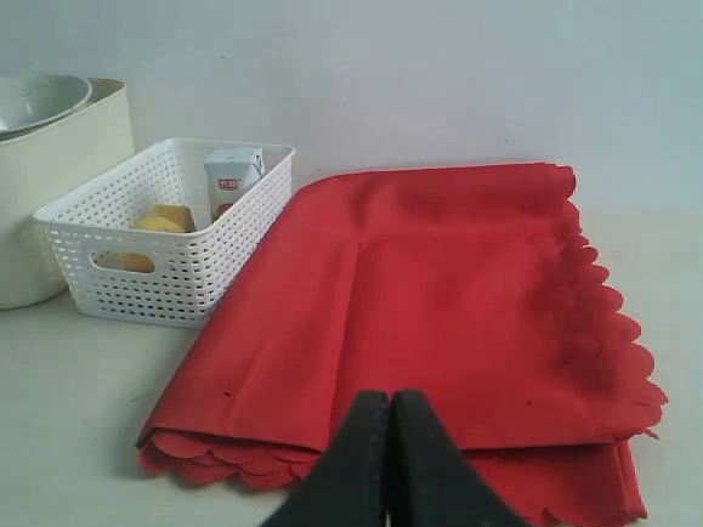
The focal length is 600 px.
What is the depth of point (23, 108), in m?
0.578
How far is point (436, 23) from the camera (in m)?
0.590
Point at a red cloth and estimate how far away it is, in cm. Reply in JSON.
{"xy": [449, 282], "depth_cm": 52.1}
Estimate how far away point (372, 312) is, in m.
0.478
